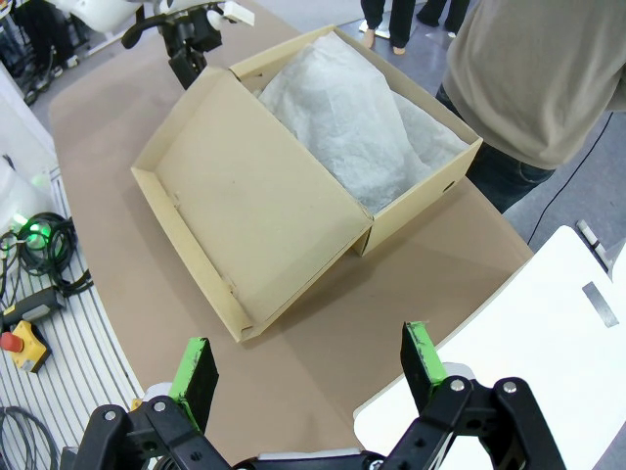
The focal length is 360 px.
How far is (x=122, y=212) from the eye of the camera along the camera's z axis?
58.9cm

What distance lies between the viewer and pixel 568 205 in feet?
3.476

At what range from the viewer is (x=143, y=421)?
0.088 metres

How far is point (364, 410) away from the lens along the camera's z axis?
387mm

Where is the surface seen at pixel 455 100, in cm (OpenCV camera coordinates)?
(26.7, -26.4, 56.8)

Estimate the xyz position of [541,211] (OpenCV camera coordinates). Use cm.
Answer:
(82.9, -12.3, 107.0)

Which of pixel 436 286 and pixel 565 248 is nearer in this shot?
pixel 565 248

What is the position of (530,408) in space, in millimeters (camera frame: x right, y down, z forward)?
(62, 45, 78)

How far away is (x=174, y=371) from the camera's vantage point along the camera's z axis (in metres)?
0.448

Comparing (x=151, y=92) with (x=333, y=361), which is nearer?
(x=333, y=361)

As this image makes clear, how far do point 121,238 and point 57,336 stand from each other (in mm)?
282

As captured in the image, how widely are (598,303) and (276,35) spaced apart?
769 mm

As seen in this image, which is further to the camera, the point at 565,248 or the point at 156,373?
the point at 156,373

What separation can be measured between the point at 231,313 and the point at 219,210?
143 mm

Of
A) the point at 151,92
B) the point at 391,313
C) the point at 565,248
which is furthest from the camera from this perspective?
the point at 151,92

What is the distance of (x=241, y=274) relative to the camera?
1.559 ft

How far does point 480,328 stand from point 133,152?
65.7 centimetres

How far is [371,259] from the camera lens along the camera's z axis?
48.1cm

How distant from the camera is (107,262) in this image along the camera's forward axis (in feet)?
1.801

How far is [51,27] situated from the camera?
1551 millimetres

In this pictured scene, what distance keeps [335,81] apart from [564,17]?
1.150 ft

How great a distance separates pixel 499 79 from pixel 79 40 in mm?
2680

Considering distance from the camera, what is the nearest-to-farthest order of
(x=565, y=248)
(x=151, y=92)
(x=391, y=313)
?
(x=565, y=248) → (x=391, y=313) → (x=151, y=92)
